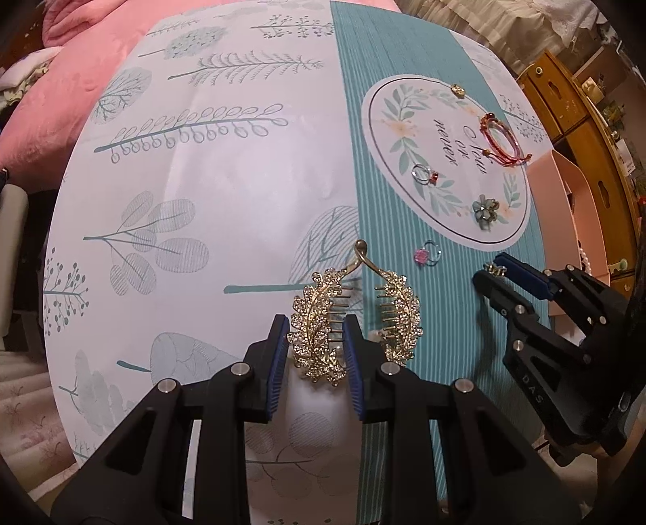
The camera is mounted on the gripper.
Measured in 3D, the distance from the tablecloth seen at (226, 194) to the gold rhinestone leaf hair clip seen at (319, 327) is 10.5cm.
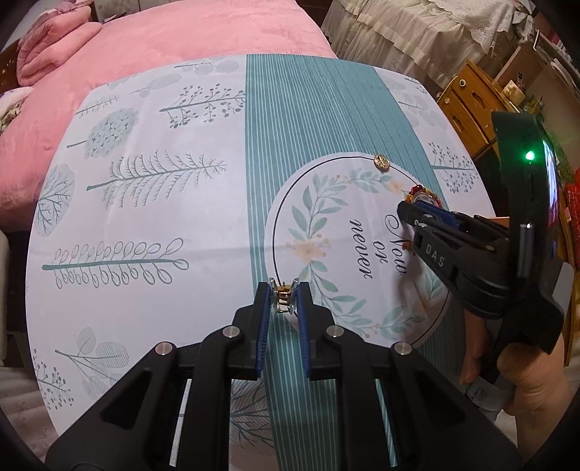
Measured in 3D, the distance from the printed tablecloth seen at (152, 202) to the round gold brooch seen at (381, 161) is 23.0cm.
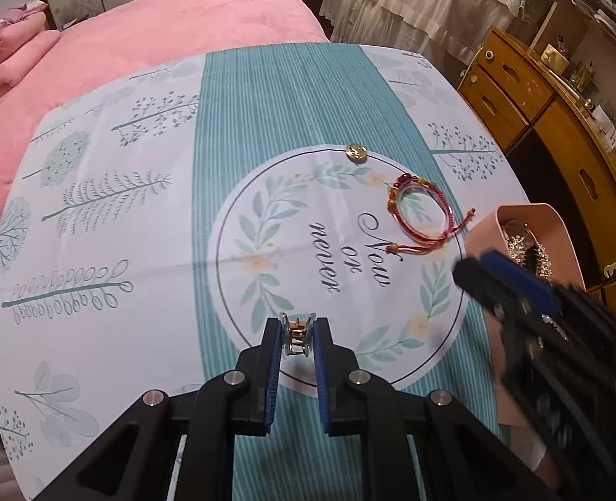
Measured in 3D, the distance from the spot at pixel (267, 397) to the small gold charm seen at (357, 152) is 20.7cm.
